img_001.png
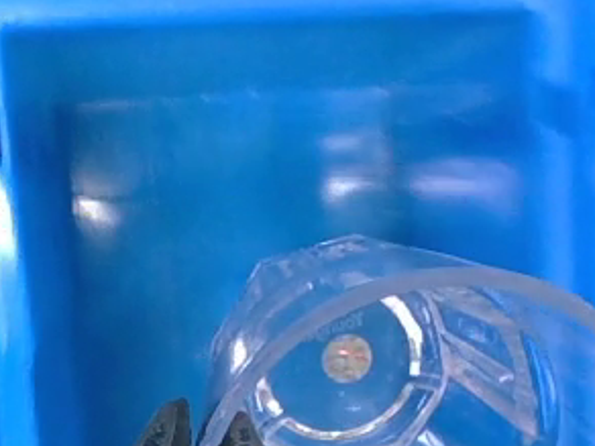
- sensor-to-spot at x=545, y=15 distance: 21.0 centimeters.
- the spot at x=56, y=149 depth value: 28.0 centimeters.
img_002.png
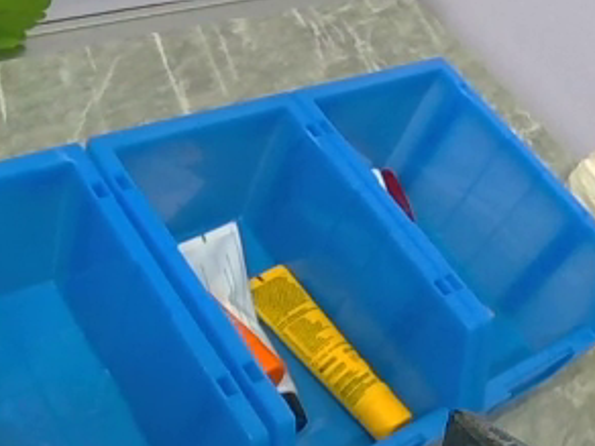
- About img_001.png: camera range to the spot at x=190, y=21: 19.2 centimeters.
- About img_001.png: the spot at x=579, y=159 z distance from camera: 21.4 centimeters.
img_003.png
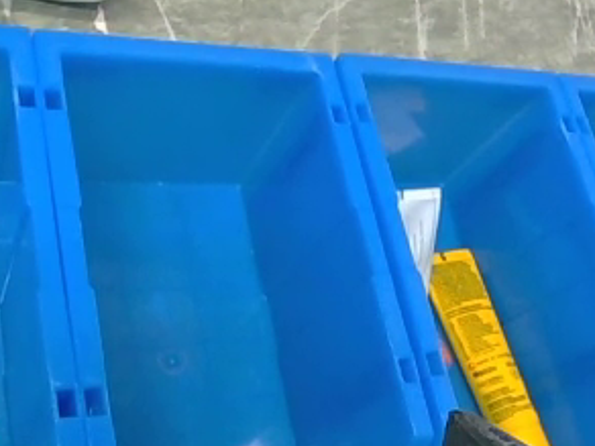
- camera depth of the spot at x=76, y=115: 39.7 centimeters.
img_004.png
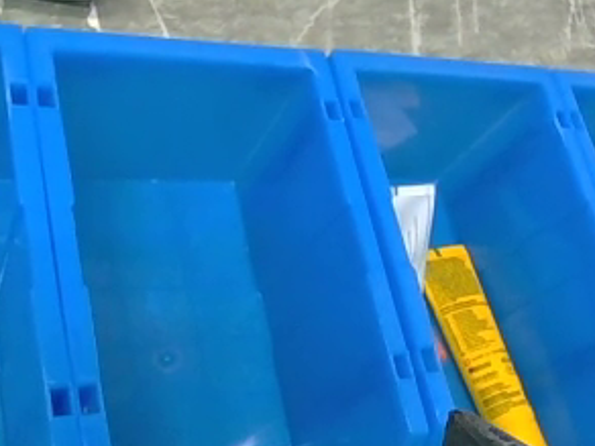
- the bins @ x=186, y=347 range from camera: 43.6 centimeters.
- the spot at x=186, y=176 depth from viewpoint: 48.0 centimeters.
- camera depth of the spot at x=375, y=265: 37.6 centimeters.
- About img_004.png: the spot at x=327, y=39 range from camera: 60.0 centimeters.
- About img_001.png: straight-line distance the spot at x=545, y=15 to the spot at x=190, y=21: 8.8 centimeters.
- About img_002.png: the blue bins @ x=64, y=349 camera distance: 48.9 centimeters.
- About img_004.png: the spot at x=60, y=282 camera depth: 30.6 centimeters.
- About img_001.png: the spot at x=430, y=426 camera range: 20.7 centimeters.
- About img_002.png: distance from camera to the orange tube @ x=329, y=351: 52.9 centimeters.
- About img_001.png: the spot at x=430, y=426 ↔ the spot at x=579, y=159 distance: 7.9 centimeters.
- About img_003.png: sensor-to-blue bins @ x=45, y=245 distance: 31.2 centimeters.
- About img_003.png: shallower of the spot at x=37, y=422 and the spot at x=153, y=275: The spot at x=37, y=422.
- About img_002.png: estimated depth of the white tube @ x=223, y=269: 54.4 centimeters.
